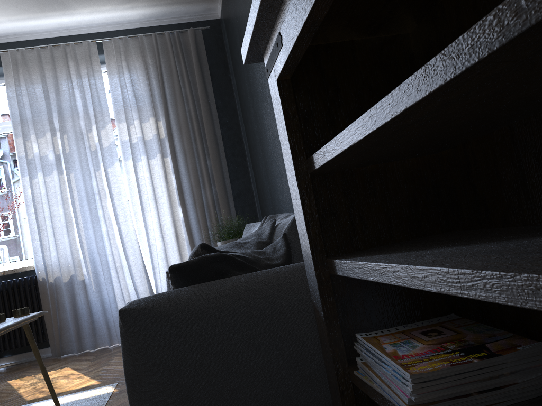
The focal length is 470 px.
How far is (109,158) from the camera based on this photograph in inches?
168

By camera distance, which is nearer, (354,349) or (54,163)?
(354,349)

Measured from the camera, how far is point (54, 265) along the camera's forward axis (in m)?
4.15

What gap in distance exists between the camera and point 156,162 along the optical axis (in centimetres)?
435

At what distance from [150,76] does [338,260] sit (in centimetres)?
388

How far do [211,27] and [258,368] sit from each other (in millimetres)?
4278

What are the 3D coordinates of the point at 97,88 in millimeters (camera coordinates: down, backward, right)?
(-1129, -4323, -1601)

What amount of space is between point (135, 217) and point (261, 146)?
4.55 feet

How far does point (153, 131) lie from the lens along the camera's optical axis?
14.4 feet

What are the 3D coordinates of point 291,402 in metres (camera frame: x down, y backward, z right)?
(0.48, -1.16, 0.05)

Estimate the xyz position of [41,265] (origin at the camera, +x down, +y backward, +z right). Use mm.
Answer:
(486, -4127, -2022)

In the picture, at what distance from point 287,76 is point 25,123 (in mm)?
3846

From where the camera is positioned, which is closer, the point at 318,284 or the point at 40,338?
the point at 318,284

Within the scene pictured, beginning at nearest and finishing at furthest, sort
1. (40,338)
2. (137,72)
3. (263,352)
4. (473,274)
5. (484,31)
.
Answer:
(484,31)
(473,274)
(263,352)
(40,338)
(137,72)

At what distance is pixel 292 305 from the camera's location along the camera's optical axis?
1180 mm

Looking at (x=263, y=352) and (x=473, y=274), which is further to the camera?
(x=263, y=352)

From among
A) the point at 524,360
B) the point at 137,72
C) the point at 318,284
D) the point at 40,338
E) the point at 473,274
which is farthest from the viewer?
the point at 137,72

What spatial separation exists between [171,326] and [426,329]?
1.90 feet

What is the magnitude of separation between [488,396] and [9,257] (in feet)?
14.9

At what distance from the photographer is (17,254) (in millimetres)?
4469

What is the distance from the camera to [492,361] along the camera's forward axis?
70cm

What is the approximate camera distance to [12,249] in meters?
4.47

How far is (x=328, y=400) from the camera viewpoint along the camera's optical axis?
119 cm
